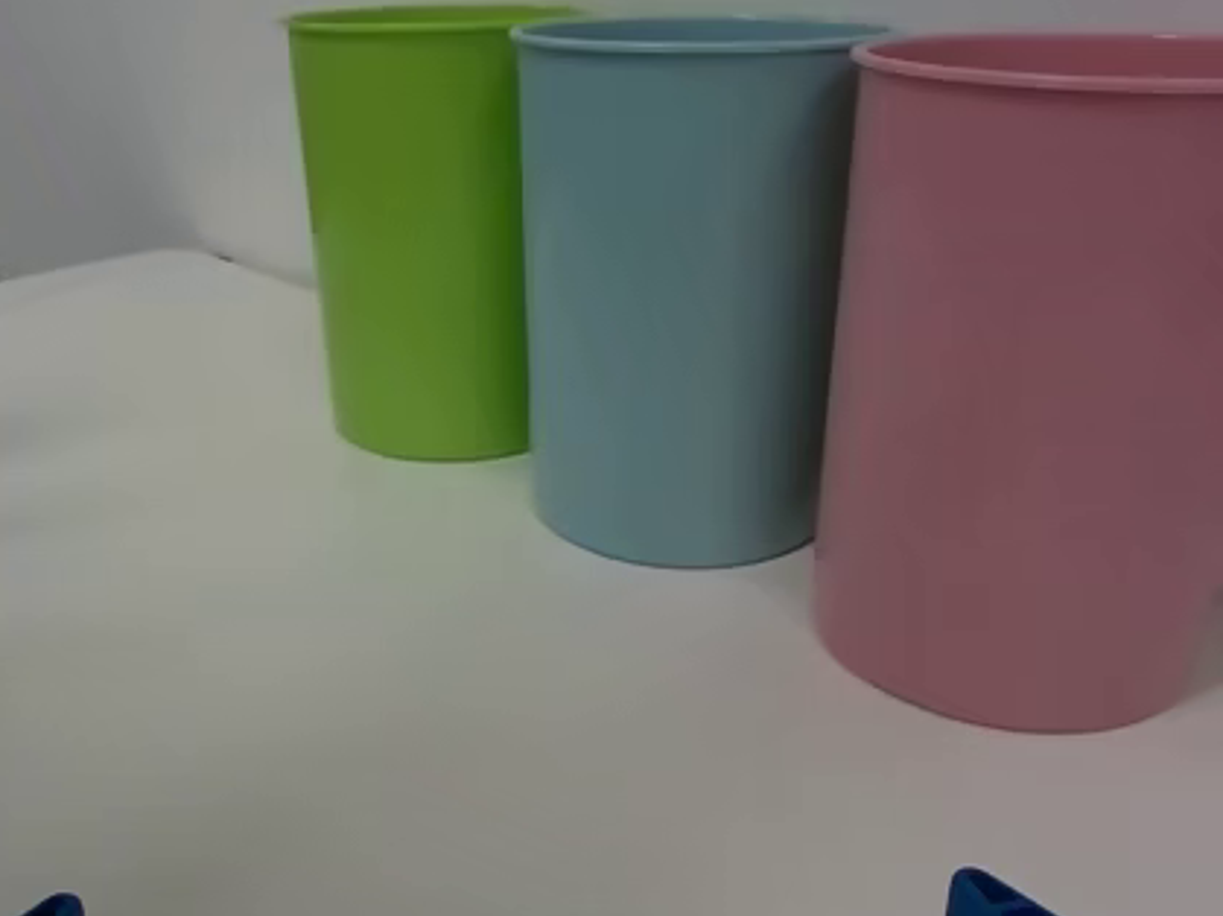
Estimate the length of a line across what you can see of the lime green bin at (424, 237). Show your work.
Actual size: about 26.6 cm
Edge pixels: (430, 7), (430, 462)
Apparent size = 462 - 7 = 455 px
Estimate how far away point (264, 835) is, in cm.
38.0
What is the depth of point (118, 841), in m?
0.378
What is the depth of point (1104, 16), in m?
0.459
